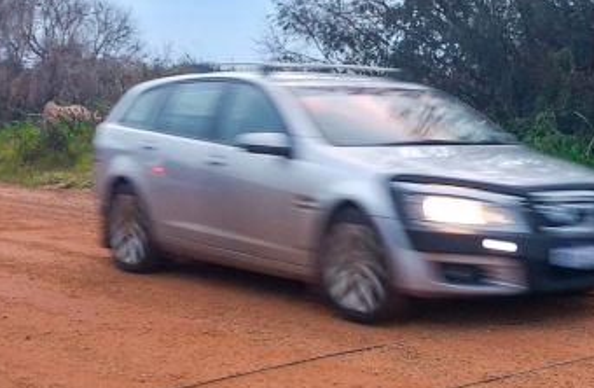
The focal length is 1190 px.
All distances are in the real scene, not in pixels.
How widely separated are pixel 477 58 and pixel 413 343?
9.16m

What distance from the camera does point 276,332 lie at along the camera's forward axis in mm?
7458

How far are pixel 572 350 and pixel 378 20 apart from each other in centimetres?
1049

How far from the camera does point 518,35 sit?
1538 cm

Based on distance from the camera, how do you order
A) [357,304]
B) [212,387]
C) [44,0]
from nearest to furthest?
[212,387]
[357,304]
[44,0]

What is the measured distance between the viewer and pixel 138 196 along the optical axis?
9642 millimetres

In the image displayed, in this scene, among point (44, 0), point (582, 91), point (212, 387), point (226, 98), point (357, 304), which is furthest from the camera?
point (44, 0)

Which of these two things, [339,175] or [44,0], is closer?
[339,175]

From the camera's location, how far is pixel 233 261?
342 inches

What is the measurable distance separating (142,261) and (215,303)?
1.35 metres

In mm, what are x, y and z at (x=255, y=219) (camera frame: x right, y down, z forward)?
(-277, 173, 8334)

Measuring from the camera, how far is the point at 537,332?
282 inches

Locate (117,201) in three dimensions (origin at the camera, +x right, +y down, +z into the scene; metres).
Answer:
(-1.44, 0.06, 9.97)

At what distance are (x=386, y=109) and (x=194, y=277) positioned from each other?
2.13 m

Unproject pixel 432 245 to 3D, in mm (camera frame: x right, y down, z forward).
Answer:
(815, 312, 7170)

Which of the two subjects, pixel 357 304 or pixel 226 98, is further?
pixel 226 98

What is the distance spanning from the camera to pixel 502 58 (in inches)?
610

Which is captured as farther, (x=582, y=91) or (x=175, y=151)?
(x=582, y=91)

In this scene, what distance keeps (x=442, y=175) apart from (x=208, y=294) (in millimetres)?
2295

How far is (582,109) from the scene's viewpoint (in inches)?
541

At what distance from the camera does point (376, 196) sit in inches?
291

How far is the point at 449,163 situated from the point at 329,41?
9.58 m

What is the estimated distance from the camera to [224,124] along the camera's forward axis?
8913 millimetres
